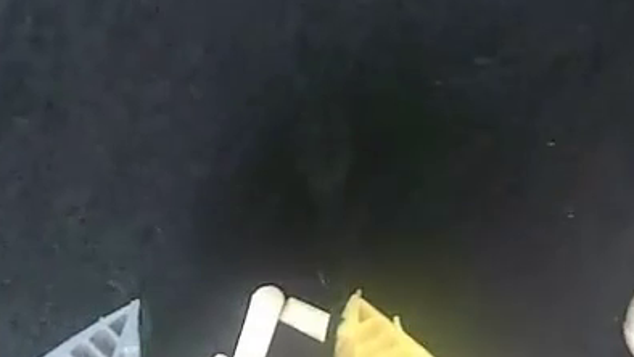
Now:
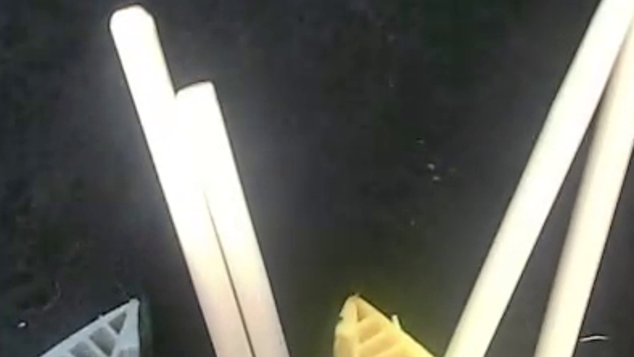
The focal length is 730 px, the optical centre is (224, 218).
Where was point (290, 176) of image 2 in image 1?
out of view
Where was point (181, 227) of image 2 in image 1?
out of view
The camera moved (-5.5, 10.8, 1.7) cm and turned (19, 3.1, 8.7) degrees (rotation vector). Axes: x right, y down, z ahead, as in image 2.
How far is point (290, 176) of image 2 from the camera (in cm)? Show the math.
Same point in image 1: out of view, so can't triangulate
Depth ~ 11.4 cm
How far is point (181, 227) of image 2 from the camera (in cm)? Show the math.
Same point in image 1: out of view, so can't triangulate
Depth ~ 11.5 cm
